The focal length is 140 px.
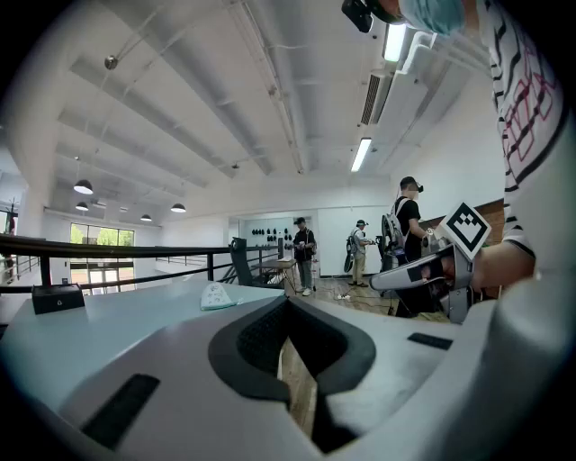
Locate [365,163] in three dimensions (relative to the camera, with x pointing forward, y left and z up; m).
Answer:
(3.654, -2.441, 2.071)

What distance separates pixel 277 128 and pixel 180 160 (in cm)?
344.1

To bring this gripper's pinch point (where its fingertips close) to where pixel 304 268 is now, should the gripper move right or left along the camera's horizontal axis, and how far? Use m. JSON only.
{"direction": "right", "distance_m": 0.374}

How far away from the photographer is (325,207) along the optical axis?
170.91 inches

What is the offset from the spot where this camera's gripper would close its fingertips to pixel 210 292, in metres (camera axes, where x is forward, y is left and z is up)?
(0.489, 0.396, -0.261)

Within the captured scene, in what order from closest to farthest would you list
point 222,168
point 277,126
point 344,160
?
point 277,126 → point 344,160 → point 222,168

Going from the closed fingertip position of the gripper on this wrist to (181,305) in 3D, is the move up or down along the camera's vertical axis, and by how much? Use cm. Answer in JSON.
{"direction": "down", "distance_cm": 31.8}

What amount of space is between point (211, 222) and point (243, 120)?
420.4cm

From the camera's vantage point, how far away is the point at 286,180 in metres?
4.746

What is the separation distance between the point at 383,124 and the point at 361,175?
6.762 ft

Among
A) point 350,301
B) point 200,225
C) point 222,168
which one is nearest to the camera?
point 350,301

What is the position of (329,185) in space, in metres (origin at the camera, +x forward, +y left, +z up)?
(4.355, -1.432, 1.514)

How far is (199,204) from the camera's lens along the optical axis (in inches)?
216.65

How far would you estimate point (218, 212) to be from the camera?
5.273 meters

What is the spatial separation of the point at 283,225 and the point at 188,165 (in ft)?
14.835

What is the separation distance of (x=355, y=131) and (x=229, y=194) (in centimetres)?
484.7

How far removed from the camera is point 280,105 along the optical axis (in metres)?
2.019

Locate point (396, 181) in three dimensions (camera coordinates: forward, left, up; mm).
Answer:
(3387, -3334, 1485)

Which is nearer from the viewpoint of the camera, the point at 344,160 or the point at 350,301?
the point at 350,301

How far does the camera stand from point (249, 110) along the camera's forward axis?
230.1 centimetres

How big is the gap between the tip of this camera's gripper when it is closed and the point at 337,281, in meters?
4.100

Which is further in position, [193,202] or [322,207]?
[193,202]

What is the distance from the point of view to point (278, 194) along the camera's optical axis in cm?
477.3

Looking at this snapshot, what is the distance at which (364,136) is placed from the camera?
97.51 inches

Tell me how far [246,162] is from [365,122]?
374.1cm

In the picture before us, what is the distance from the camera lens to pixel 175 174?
12.861ft
